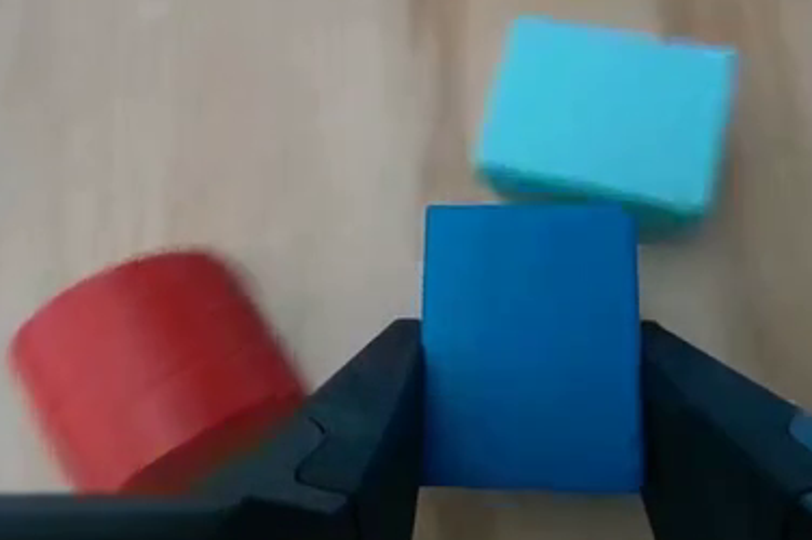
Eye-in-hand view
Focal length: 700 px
**How far must the arm move sideways so the gripper is aligned with the red block at pixel (150, 361)?**
Left: 5.3 cm

**How far must the arm move sideways so the gripper is aligned with the cyan block at pixel (605, 124)?**
Right: 1.3 cm

**Camera-to-blue block at pixel (528, 307) range?**
Approximately 9.4 cm

**Forward gap along the approach axis between gripper tips and the cyan block at pixel (605, 124)?**
Approximately 1.1 cm

**How much up-down offset separates the blue block at pixel (528, 307) from the TCP's approach line in the tool frame?**
Up: 1.5 cm

